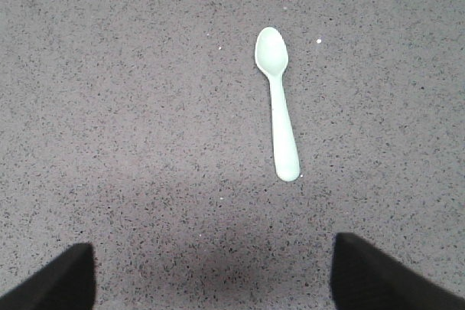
Find the offset of the small spoon from the fingertip point, expressed in the gripper frame.
(A) 6 centimetres right / 4 centimetres down / 30 centimetres forward (B) 6 centimetres right / 4 centimetres up / 30 centimetres forward (C) 6 centimetres left / 4 centimetres up / 30 centimetres forward (D) 6 centimetres left / 4 centimetres down / 30 centimetres forward
Answer:
(B)
